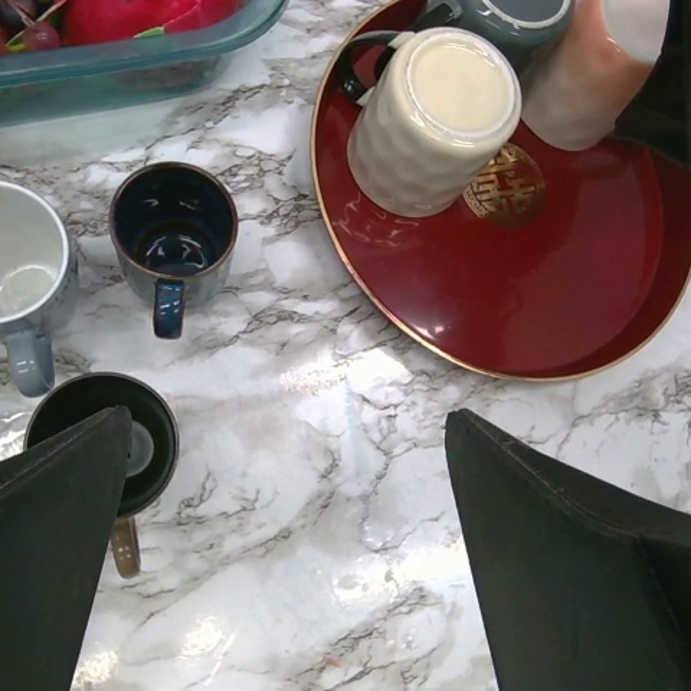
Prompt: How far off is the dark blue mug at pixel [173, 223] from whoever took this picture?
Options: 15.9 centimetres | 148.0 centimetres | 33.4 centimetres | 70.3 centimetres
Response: 33.4 centimetres

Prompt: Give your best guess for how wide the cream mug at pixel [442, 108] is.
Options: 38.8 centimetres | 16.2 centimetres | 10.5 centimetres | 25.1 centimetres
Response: 10.5 centimetres

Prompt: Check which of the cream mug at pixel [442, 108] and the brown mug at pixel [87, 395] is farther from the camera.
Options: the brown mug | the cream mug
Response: the cream mug

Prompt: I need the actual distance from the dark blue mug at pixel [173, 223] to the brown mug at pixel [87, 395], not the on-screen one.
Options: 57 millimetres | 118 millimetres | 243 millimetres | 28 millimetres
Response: 118 millimetres

